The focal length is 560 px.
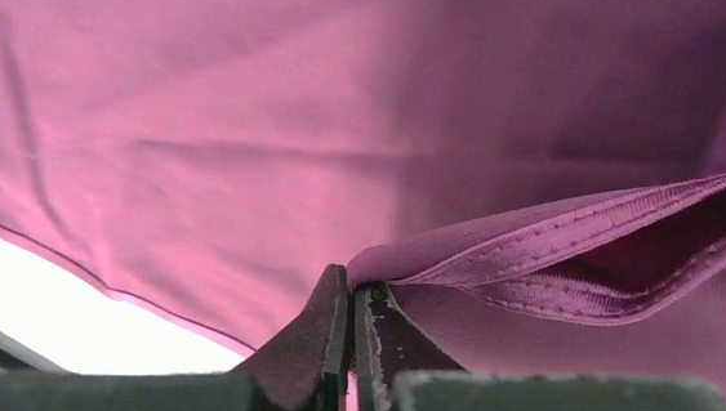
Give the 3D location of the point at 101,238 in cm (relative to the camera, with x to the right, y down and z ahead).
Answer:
(-11.9, 1.5, 25.0)

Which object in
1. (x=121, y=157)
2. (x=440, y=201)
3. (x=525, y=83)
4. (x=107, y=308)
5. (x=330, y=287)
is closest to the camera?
(x=330, y=287)

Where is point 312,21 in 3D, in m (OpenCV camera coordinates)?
(-0.015, -0.056, 0.170)

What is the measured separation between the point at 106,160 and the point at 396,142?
122mm

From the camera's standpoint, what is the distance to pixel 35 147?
0.23 meters

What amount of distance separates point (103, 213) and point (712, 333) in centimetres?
23.4

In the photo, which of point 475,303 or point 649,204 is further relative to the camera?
point 475,303

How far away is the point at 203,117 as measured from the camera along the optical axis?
7.88 inches

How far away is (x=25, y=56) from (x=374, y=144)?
140 mm

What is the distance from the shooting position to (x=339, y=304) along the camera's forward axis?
108mm

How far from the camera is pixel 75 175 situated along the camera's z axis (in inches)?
9.22

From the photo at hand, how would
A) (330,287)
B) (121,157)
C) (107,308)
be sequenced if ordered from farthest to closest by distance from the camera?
(107,308), (121,157), (330,287)

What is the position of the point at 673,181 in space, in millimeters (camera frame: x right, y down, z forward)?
(89, -7, 160)

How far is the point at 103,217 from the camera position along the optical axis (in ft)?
0.80

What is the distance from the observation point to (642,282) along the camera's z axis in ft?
0.54

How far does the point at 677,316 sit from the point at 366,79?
0.12 meters

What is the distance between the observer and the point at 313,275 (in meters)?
0.22

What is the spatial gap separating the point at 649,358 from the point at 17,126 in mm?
255

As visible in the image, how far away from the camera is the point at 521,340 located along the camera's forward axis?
6.64 inches

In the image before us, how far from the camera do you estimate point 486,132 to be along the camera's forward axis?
0.17 m

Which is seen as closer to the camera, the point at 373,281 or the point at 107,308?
the point at 373,281

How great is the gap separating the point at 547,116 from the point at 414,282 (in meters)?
0.06

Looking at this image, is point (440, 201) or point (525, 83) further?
point (440, 201)
